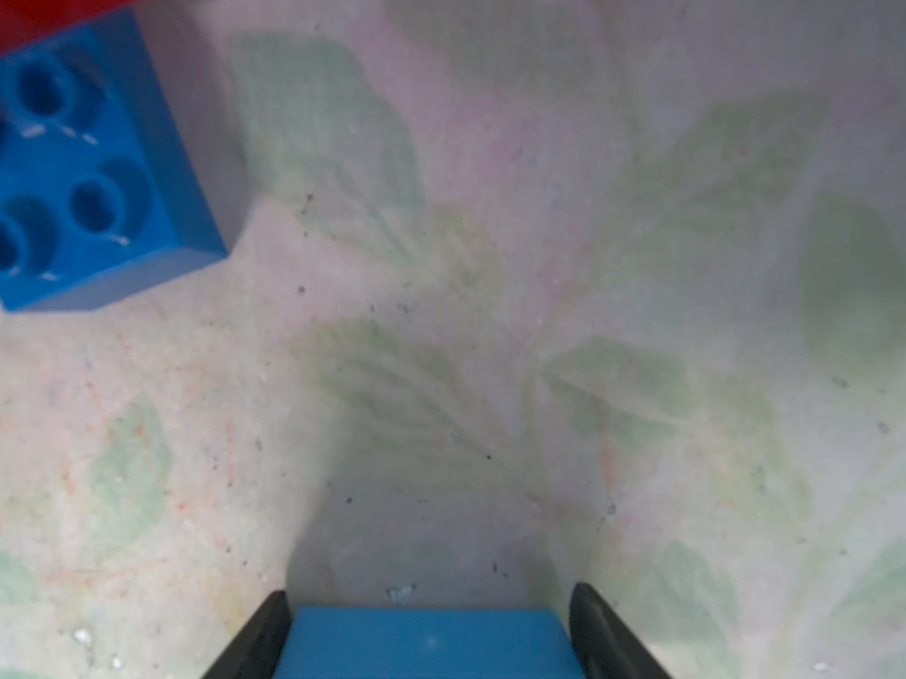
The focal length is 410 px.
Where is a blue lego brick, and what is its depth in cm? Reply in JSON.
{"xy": [364, 663], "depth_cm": 8.0}
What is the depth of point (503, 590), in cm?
9.9
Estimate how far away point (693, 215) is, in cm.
8.7
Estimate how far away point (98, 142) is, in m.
0.06
